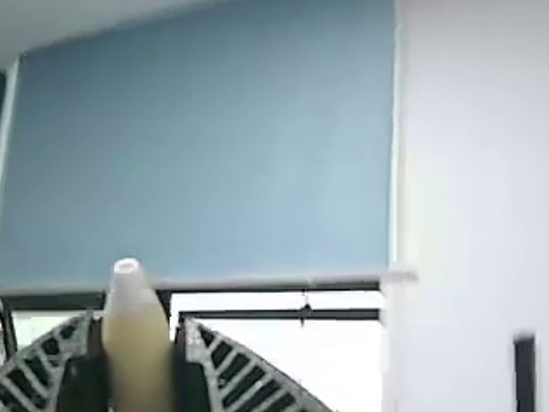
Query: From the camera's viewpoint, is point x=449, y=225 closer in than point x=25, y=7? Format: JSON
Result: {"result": true}
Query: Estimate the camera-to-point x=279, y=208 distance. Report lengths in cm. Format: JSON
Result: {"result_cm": 255}
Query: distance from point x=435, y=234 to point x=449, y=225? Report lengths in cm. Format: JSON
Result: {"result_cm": 4}
